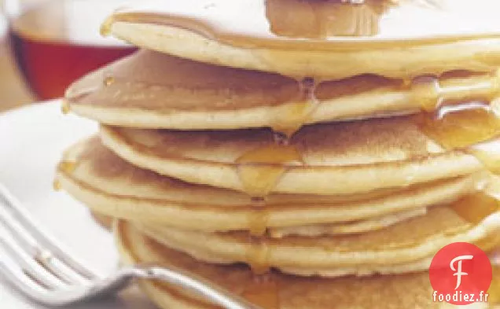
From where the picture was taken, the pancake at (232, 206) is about 282 mm away.
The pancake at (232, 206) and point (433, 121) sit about 57 mm from each other.
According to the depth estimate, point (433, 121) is 290 mm from the camera.
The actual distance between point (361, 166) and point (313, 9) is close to 45 mm.
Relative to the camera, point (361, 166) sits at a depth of 275 mm.
